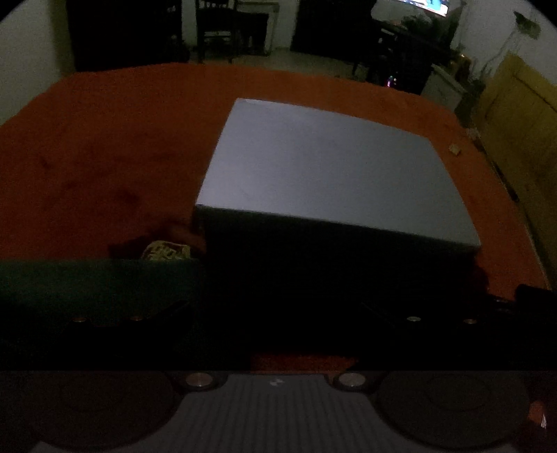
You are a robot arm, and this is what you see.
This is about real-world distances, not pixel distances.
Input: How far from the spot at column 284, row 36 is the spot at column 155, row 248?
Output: 125.9 in
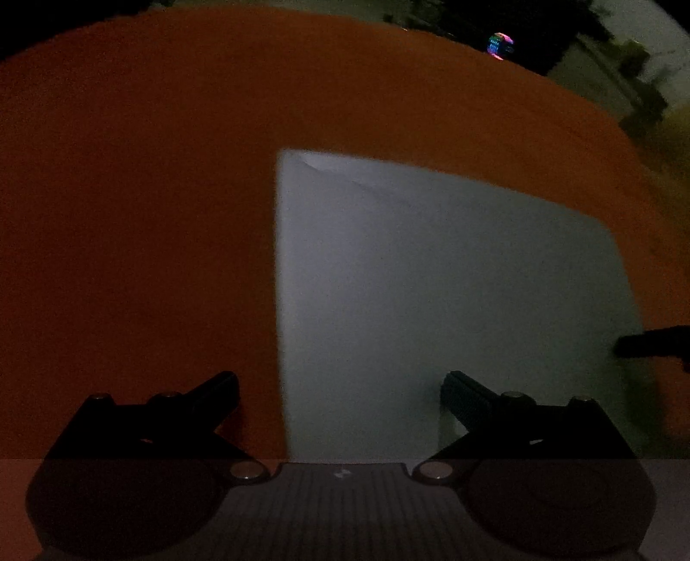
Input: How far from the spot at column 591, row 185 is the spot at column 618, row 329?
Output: 10.9 in
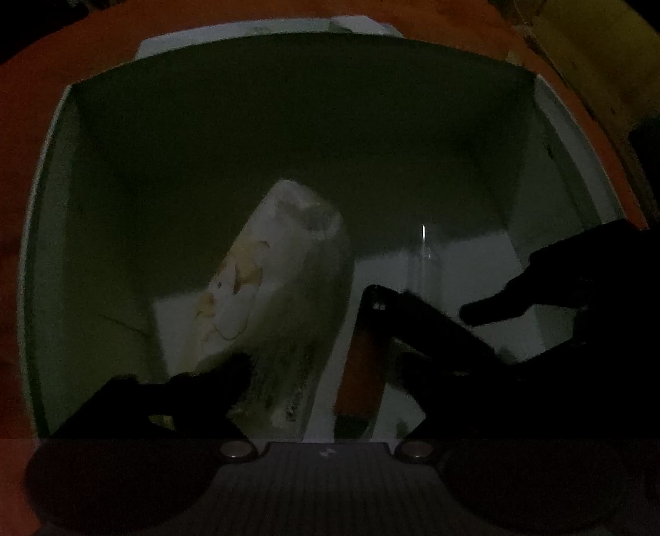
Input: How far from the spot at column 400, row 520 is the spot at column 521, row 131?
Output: 12.4 in
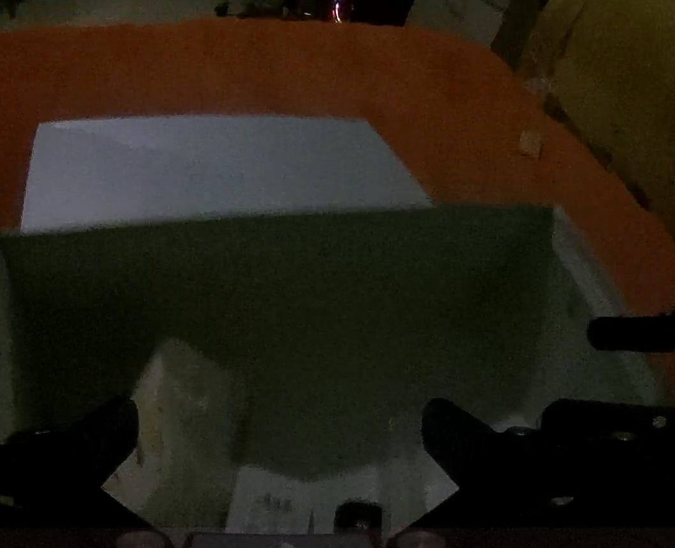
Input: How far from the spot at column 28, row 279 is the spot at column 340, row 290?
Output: 7.4 in
